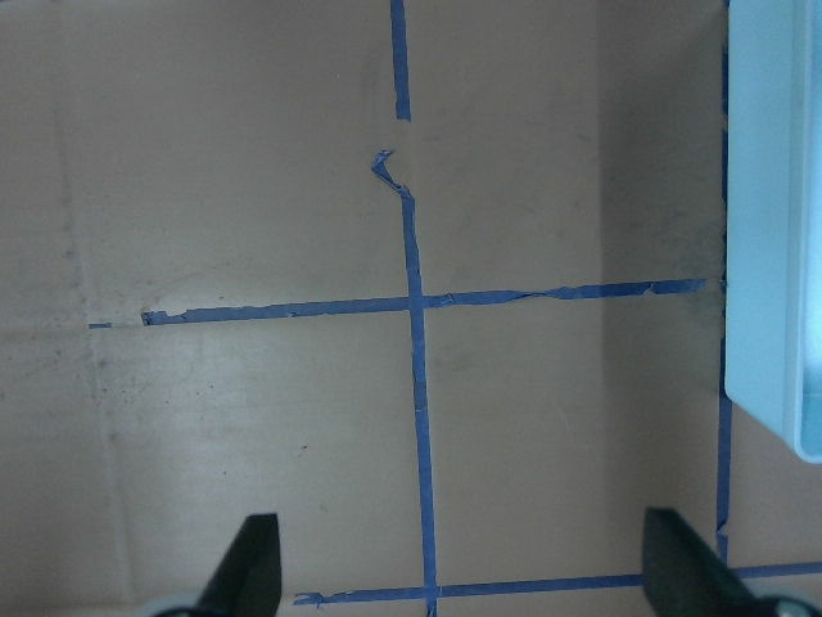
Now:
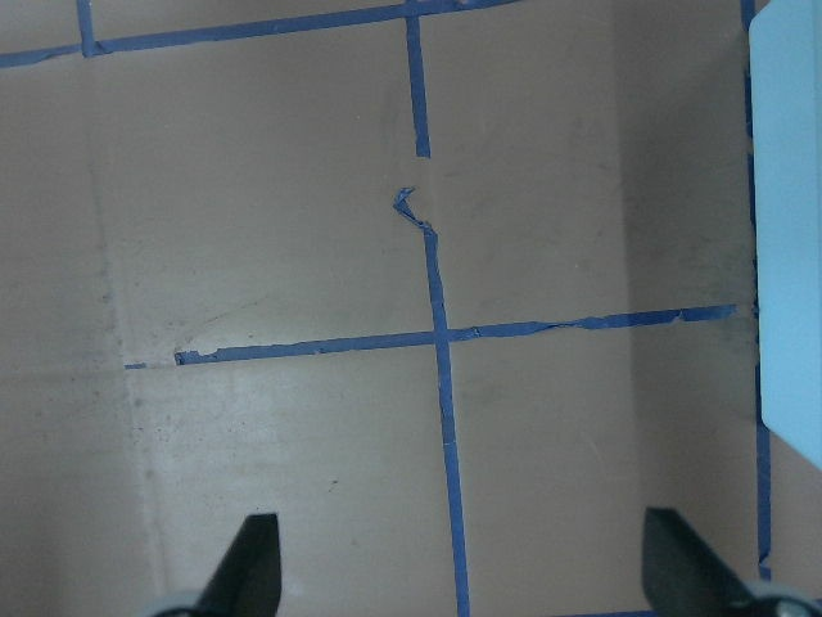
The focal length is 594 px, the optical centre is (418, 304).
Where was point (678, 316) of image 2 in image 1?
[649, 288]
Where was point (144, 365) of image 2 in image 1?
[109, 325]
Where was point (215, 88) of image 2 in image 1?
[189, 38]
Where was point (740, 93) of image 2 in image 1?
[717, 69]
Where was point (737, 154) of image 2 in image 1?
[712, 130]
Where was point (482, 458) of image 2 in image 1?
[453, 425]
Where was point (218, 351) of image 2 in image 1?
[188, 312]
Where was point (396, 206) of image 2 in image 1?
[374, 168]
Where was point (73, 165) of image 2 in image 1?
[37, 113]
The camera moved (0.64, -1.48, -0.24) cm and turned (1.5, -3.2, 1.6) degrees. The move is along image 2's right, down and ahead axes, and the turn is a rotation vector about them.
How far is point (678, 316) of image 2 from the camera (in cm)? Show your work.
Same point in image 1: (649, 288)
Lens distortion: small
With the camera's turn undone = (649, 288) rotated by (-1.5, 3.2, -1.6) degrees = (688, 296)
Disparity in y = 296 − 316 = -20 px
Pixels from centre = 296 − 304 = -8 px
Depth = (focal length × move down − pixels from centre × move ahead) ÷ disparity = (594 × (-1.48) − (-8) × (-0.24)) ÷ (-20) = (-879.12 − 1.92) ÷ (-20) = -881.04 ÷ (-20) = 44.1 cm
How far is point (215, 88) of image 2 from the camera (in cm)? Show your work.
Same point in image 1: (189, 38)
Lens distortion: small
With the camera's turn undone = (189, 38) rotated by (-1.5, 3.2, -1.6) degrees = (222, 67)
Disparity in y = 67 − 88 = -21 px
Pixels from centre = 67 − 304 = -237 px
Depth = (focal length × move down − pixels from centre × move ahead) ÷ disparity = (594 × (-1.48) − (-237) × (-0.24)) ÷ (-21) = (-879.12 − 56.88) ÷ (-21) = -936 ÷ (-21) = 44.6 cm
